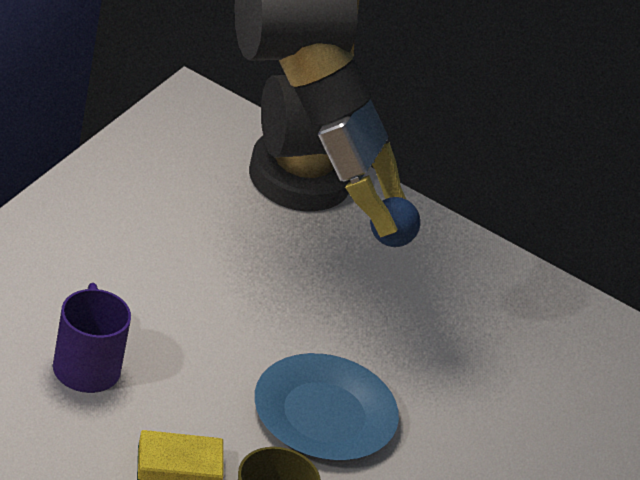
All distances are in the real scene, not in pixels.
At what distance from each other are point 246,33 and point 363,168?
195 millimetres

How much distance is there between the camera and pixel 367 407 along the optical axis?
8.254 ft

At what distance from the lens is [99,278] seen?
8.531ft

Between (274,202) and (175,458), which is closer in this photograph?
(175,458)

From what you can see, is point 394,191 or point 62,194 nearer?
point 394,191

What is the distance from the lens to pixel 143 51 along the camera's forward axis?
4.133m

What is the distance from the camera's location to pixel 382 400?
252.0 centimetres

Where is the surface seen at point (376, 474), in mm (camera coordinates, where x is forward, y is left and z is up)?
(2448, -62, -259)

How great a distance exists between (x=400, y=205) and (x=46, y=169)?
768 mm

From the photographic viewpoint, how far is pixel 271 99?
2.727 metres

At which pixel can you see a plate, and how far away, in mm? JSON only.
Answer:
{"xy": [326, 406], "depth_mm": 2507}

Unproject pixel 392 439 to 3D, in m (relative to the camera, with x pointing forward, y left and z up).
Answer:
(2.494, -0.082, -0.224)

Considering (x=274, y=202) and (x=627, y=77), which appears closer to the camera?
(x=274, y=202)

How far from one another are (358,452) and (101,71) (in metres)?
1.760

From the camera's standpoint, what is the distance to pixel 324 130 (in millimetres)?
2417

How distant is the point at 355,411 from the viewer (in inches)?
98.82

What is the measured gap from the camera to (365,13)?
4.364 metres

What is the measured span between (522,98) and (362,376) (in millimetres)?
1794
